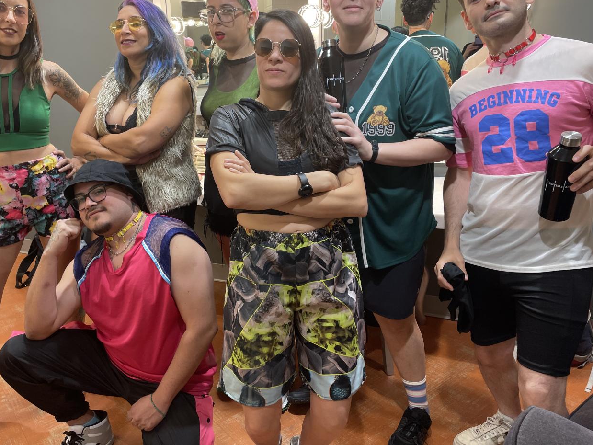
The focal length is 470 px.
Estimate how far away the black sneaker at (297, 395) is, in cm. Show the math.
Opposite edges: (288, 394), (310, 394)
Real size across the line of sight ≈ 9.8 cm
Size in the image = 310 − 288 = 22 px
Depth = focal length × real size / size in the image = 470 × 9.8 / 22 = 209.4 cm
